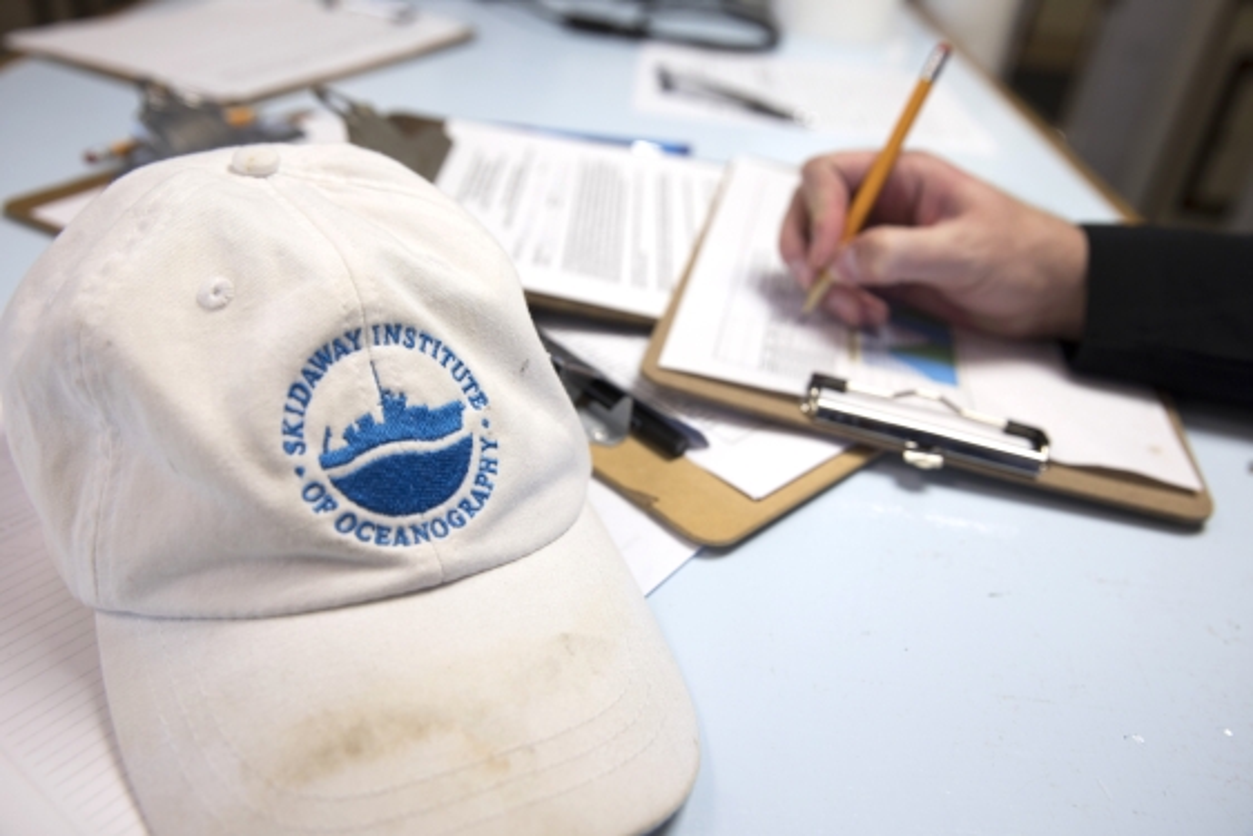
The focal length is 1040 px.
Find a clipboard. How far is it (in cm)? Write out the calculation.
Position in the image: (924, 455)
Endpoints: (643, 366), (1209, 513)
Size in the image = sqrt((1209 - 643)**2 + (513 - 366)**2) = 585 px
Actual size ~ 22.5 cm
Distance = focal length * actual size / size in the image = 1040 * 22.5 / 585 = 40.0 cm
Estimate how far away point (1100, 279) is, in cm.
45.8
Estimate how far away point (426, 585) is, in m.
0.297
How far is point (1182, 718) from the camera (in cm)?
33.0
